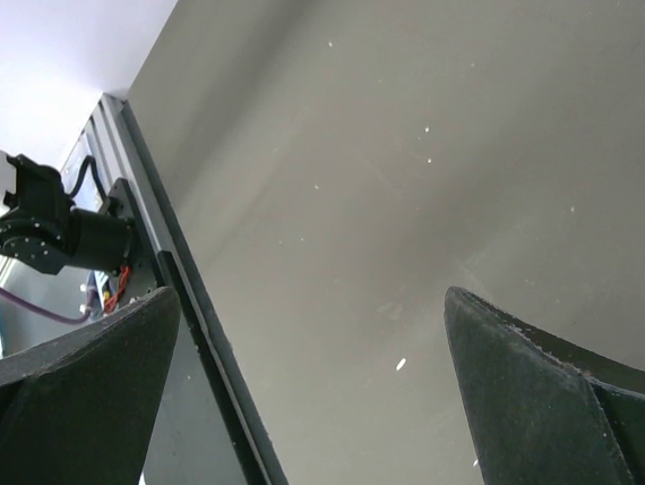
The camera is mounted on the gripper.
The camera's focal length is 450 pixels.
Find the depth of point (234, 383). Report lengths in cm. about 35.5 cm
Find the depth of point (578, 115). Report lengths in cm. about 21.9 cm
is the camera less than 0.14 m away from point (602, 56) nope
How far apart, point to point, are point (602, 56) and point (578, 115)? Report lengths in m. about 0.031 m
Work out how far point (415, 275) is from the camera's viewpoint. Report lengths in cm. about 26.3 cm
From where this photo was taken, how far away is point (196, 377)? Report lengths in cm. about 37.5 cm
